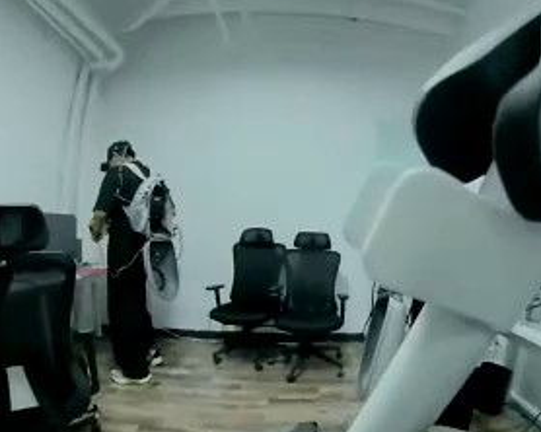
How far away from the viewer does the point at x=355, y=51 sit, in meters? 3.0
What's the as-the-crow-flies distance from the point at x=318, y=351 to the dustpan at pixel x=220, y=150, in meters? not in frame
Work out whether the point at x=187, y=265 or the point at x=503, y=351 is the more distant one. point at x=187, y=265
Does the photo show a standing person? Yes or no? yes
